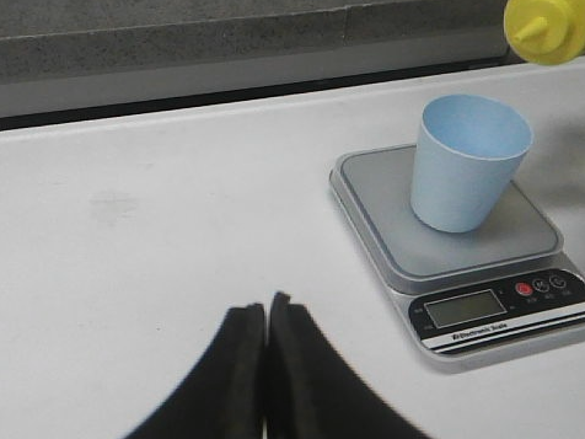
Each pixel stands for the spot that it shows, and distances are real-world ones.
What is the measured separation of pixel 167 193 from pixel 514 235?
0.942ft

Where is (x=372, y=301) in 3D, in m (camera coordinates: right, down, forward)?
(0.060, 0.062, 0.458)

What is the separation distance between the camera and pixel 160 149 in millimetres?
572

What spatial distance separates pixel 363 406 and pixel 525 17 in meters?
0.380

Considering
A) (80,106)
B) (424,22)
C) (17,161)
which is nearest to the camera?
(17,161)

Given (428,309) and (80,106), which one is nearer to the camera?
(428,309)

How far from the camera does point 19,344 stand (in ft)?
1.347

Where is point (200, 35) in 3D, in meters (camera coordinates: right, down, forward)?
(-0.087, -0.174, 0.564)

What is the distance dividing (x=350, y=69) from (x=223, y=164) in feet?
0.663

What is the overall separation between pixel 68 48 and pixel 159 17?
8.7 cm

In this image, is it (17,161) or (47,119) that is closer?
(17,161)

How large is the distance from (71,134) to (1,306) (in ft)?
0.683

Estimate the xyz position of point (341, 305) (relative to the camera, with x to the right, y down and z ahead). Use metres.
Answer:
(0.036, 0.064, 0.453)

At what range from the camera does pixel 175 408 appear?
0.081 meters

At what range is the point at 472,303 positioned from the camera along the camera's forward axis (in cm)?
43.7

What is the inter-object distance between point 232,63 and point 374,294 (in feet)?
0.958

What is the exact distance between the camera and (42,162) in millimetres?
548

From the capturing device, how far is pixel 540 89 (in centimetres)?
69.0

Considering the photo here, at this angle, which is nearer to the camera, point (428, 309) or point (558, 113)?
point (428, 309)

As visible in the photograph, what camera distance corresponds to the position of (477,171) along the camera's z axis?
0.405 metres

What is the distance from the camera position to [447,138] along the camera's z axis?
0.462 metres

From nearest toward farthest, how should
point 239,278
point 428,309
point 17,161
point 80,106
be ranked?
point 428,309, point 239,278, point 17,161, point 80,106

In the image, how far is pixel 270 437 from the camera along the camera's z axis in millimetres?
104
